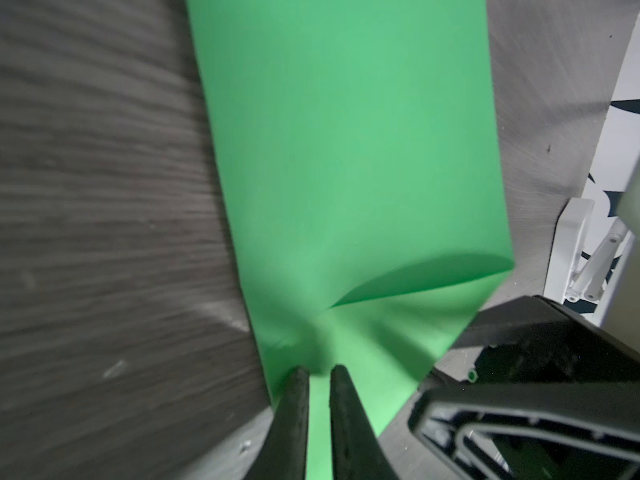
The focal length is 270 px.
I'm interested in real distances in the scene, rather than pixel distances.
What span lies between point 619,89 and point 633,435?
0.637 metres

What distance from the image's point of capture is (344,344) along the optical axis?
3.96 inches

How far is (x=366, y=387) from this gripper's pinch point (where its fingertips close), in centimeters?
3.0

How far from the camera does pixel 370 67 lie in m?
0.073

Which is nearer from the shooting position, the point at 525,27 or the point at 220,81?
the point at 220,81

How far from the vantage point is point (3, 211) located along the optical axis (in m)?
0.043

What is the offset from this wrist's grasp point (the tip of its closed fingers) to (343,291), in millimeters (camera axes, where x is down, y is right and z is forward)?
(-31, 10, -3)

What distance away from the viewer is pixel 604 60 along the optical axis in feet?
1.063

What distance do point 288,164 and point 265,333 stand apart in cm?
4.8

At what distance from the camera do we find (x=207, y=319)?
7.2 centimetres

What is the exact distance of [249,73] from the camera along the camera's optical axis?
0.059m

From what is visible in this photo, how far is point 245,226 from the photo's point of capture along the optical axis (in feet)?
0.229

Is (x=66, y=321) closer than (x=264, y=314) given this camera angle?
Yes

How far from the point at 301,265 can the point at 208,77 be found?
0.166 feet

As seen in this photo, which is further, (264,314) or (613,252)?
(613,252)

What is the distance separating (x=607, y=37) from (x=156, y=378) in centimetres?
51.1

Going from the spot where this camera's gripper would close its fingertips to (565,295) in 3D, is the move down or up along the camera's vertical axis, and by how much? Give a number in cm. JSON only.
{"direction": "down", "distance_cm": 2.9}

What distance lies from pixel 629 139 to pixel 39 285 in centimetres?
72.3

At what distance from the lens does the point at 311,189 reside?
7.5 cm

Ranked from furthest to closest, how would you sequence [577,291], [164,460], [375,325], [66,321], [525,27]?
[577,291] → [525,27] → [375,325] → [164,460] → [66,321]

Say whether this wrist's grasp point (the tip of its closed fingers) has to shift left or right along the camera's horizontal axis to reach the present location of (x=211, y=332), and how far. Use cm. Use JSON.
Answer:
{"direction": "left", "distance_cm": 2.8}

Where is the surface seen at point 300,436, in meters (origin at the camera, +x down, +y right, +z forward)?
(0.045, -0.005, 0.067)

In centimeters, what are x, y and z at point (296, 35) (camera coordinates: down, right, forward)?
(-4.5, -0.6, 6.1)

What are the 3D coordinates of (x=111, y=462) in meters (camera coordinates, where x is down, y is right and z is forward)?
(0.050, -0.050, 0.065)

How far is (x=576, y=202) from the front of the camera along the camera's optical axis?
1.216ft

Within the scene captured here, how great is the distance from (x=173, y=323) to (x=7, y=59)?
0.053 metres

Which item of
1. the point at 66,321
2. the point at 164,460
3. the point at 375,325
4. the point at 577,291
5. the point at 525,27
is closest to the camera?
the point at 66,321
